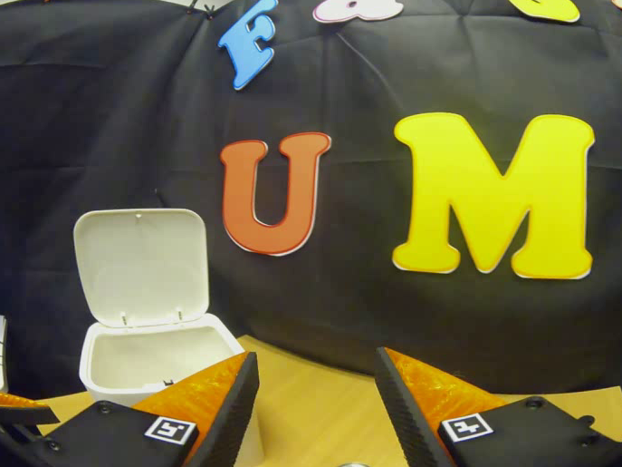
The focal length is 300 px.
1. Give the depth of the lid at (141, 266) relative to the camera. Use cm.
36.8 cm.
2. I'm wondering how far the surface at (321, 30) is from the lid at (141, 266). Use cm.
65.6 cm.
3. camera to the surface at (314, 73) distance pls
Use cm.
52.4 cm.
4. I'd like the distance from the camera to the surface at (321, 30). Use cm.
51.2 cm.
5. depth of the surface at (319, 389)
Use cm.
56.7 cm.
